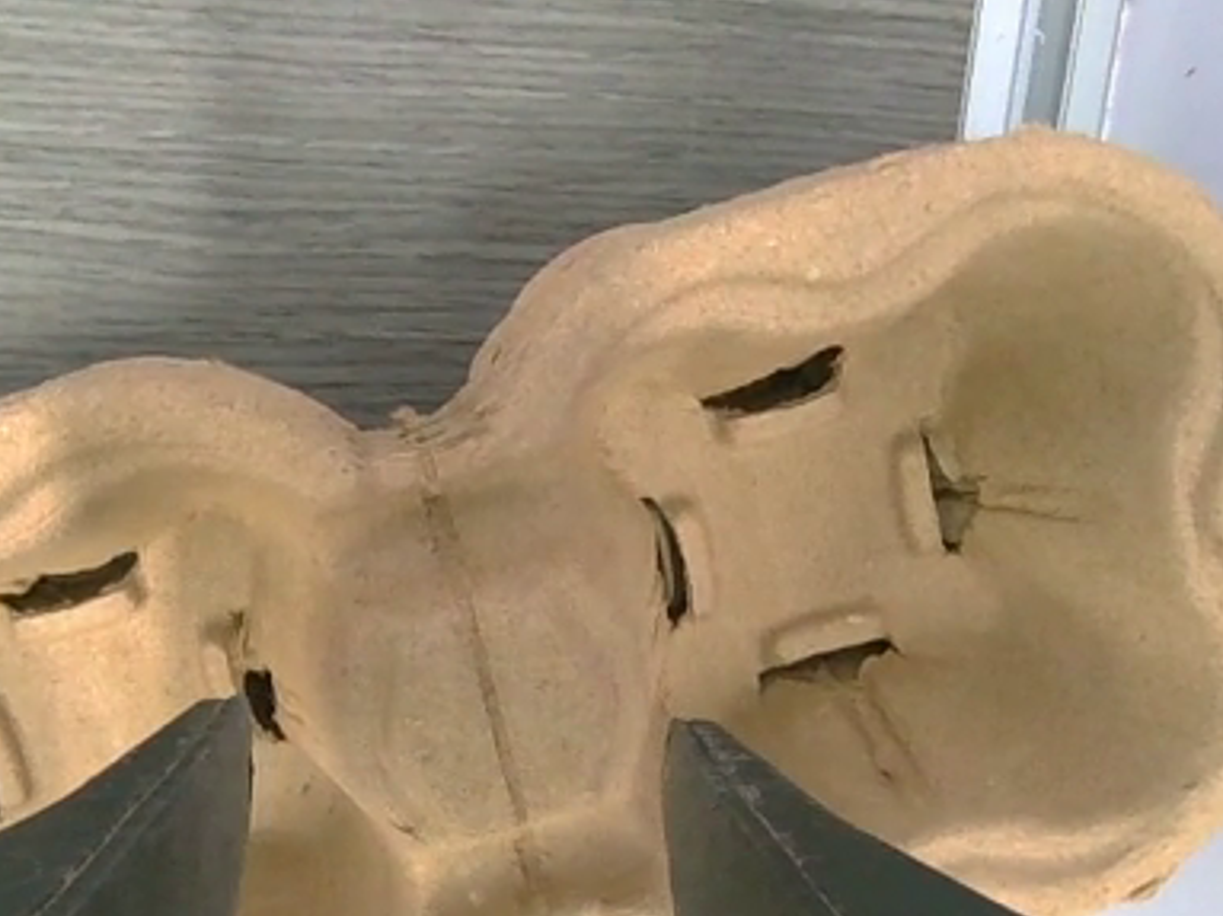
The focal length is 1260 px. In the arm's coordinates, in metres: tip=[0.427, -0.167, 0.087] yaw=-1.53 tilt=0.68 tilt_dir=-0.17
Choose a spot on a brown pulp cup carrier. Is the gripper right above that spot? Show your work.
Brown pulp cup carrier: pixel (863, 467)
Spot straight below the gripper: (448, 740)
Gap right in the picture ~ 0.060 m
Gap up in the picture ~ 0.031 m
Picture right, in the arm's axes = (cos(yaw), sin(yaw)) = (cos(-1.53), sin(-1.53)) = (0.041, -0.999)
Picture up, in the arm's axes = (-sin(yaw), cos(yaw)) = (0.999, 0.041)
Move = gap right * picture right + gap up * picture up = 0.060 * (0.041, -0.999) + 0.031 * (0.999, 0.041) = (0.033, -0.059) m
Target = tip + move = (0.427, -0.167) + (0.033, -0.059) = (0.460, -0.226) m
Length of the move = sqrt(0.033**2 + (-0.059)**2) = 0.068 m
Lined up (within 0.02 m)? 0.068 >= 0.02, so no
